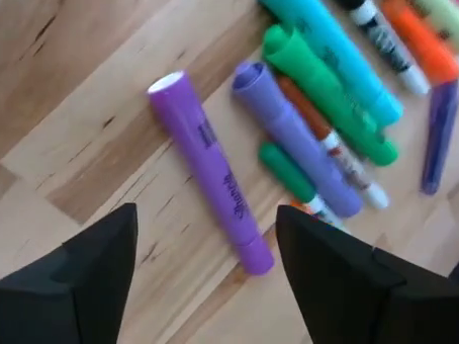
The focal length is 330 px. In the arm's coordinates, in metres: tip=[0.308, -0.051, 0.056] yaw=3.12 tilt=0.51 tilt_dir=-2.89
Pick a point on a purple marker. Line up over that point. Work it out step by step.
Purple marker: pixel (175, 101)
Where the gripper would land: (147, 182)
Error right in the picture ≈ 0.005 m
Error up in the picture ≈ 0.039 m
Picture right, in the arm's axes = (cos(yaw), sin(yaw)) = (cos(3.12), sin(3.12)) = (-1.000, 0.022)
Picture up, in the arm's axes = (-sin(yaw), cos(yaw)) = (-0.022, -1.000)
Move = error right * picture right + error up * picture up = 0.005 * (-1.000, 0.022) + 0.039 * (-0.022, -1.000) = (-0.006, -0.039) m
Target = tip + move = (0.308, -0.051) + (-0.006, -0.039) = (0.302, -0.090) m
Length of the move = sqrt((-0.006)^2 + (-0.039)^2) = 0.039 m
Already lined up (within 0.02 m)? 0.039 >= 0.02, so no
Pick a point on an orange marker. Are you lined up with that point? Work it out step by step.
Orange marker: pixel (431, 52)
Where the gripper would land: (147, 182)
Error right in the picture ≈ 0.192 m
Error up in the picture ≈ 0.069 m
Picture right, in the arm's axes = (cos(yaw), sin(yaw)) = (cos(3.12), sin(3.12)) = (-1.000, 0.022)
Picture up, in the arm's axes = (-sin(yaw), cos(yaw)) = (-0.022, -1.000)
Move = error right * picture right + error up * picture up = 0.192 * (-1.000, 0.022) + 0.069 * (-0.022, -1.000) = (-0.194, -0.065) m
Target = tip + move = (0.308, -0.051) + (-0.194, -0.065) = (0.114, -0.116) m
Length of the move = sqrt((-0.194)^2 + (-0.065)^2) = 0.205 m
Lined up (within 0.02 m)? 0.205 >= 0.02, so no
